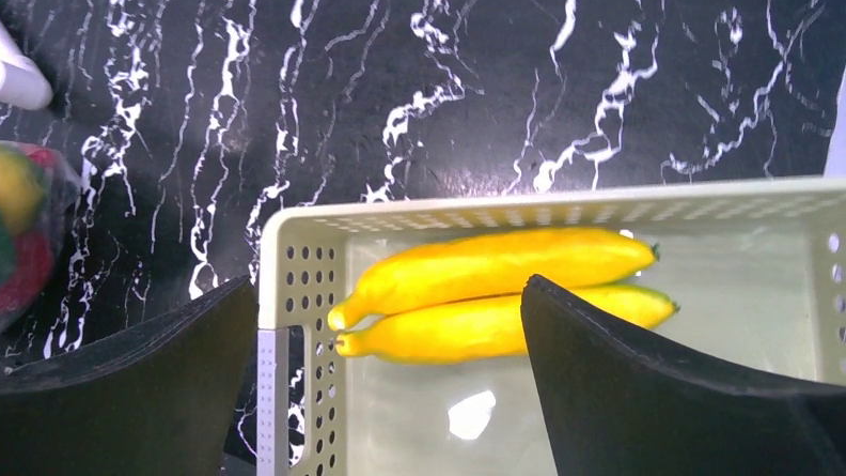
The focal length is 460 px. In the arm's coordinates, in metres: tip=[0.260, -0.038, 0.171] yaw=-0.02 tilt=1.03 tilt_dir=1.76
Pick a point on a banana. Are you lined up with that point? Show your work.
Banana: pixel (460, 270)
Going straight down, the gripper lands at: (450, 281)
Gap right in the image ≈ 0.005 m
Gap up in the image ≈ 0.006 m
Image right, in the arm's axes = (cos(yaw), sin(yaw)) = (cos(-0.02), sin(-0.02)) = (1.000, -0.020)
Image up, in the arm's axes = (-sin(yaw), cos(yaw)) = (0.020, 1.000)
Move = gap right * image right + gap up * image up = 0.005 * (1.000, -0.020) + 0.006 * (0.020, 1.000) = (0.005, 0.006) m
Target = tip + move = (0.260, -0.038) + (0.005, 0.006) = (0.265, -0.032) m
Distance to move = sqrt(0.005^2 + 0.006^2) = 0.008 m
Lined up (within 0.02 m)? 0.008 < 0.02, so yes
